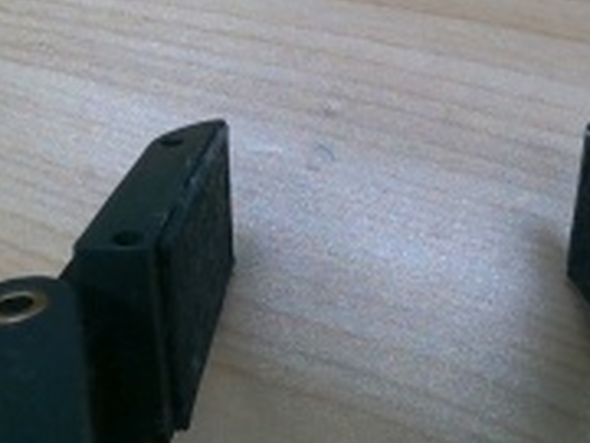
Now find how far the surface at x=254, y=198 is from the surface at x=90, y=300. The 3D distance between the surface at x=90, y=300 and the surface at x=254, y=198 comes to 4.7 centimeters.
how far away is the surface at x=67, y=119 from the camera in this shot Looking through the camera, the surface at x=67, y=119 is about 12.2 centimeters away.
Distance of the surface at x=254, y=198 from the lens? Relative to the camera, the surface at x=254, y=198 sits at a depth of 11.3 centimeters.
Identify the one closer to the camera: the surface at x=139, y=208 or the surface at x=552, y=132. Comparing the surface at x=139, y=208 and the surface at x=552, y=132, the smaller distance from the camera belongs to the surface at x=139, y=208.
